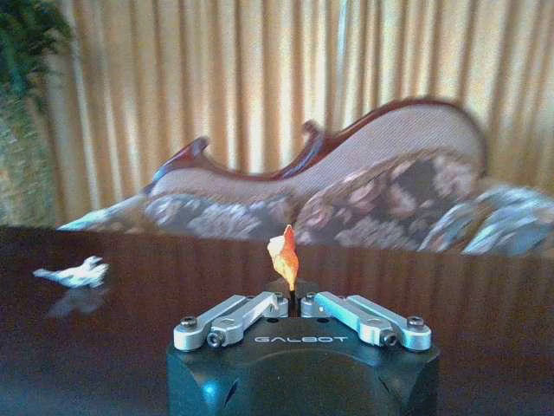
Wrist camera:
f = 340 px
Is it pixel (330, 113) or pixel (61, 300) that's closer to the camera?
Answer: Pixel (61, 300).
Is it pixel (93, 53) or pixel (528, 102) that's closer to the camera?
Answer: Pixel (528, 102).
Is it pixel (190, 19) or pixel (63, 289) that's closer to the camera?
Answer: Pixel (63, 289).
Give me the range from the camera to pixel (412, 79).
Answer: Approx. 1.98 m.
